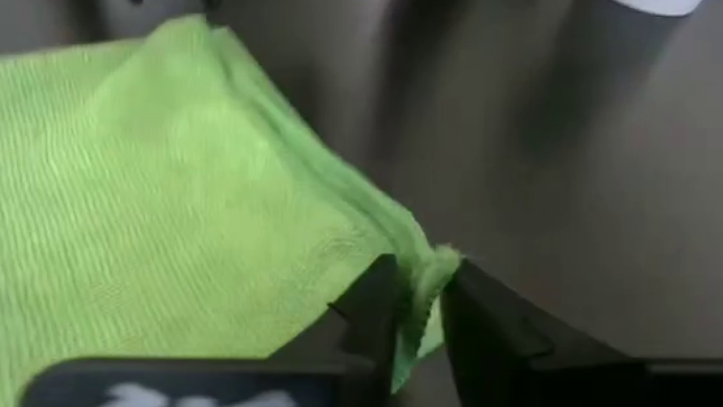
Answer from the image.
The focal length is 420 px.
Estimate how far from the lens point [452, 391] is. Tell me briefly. Its depth is about 0.133 m.
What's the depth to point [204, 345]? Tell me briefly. The camera is 0.137 m from point [204, 345].
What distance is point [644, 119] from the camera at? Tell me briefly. Roughly 0.234 m.
